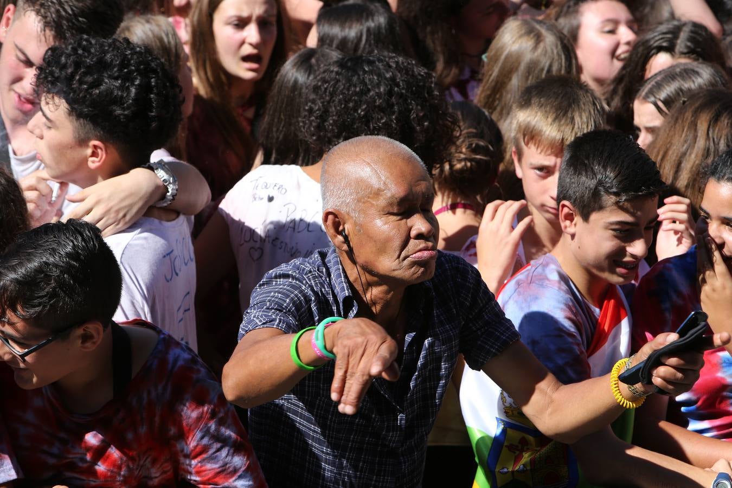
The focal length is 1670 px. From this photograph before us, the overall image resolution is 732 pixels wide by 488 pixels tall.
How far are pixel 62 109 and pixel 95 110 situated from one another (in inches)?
4.9

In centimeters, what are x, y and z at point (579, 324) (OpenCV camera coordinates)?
(65, 24, 506)

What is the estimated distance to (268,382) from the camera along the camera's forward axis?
3.71 meters

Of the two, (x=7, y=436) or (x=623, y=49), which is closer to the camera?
(x=7, y=436)

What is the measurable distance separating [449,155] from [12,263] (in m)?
2.87

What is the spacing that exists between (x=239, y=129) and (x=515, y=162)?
186cm

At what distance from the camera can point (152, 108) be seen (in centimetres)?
542

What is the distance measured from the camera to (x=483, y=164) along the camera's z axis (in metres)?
6.77

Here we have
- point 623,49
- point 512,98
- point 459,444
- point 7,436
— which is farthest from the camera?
point 623,49

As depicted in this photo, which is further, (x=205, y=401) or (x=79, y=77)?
(x=79, y=77)

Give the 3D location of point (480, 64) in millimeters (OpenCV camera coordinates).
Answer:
(741, -1164, 10812)

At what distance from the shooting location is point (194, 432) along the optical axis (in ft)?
13.8

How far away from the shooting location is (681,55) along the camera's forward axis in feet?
30.5

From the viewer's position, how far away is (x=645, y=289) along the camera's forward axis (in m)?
5.71

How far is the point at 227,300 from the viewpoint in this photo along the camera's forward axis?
7.10 metres

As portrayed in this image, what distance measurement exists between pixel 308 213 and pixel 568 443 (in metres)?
1.73

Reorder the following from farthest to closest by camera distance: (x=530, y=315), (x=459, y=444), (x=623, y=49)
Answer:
(x=623, y=49)
(x=459, y=444)
(x=530, y=315)

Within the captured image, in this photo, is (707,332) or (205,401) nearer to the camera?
(205,401)

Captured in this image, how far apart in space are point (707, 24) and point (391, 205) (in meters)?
7.58

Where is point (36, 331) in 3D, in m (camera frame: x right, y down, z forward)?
(-0.79, 0.21, 4.00)

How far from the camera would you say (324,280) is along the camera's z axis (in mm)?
4340

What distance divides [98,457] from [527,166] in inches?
125

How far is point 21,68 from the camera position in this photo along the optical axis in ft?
21.9
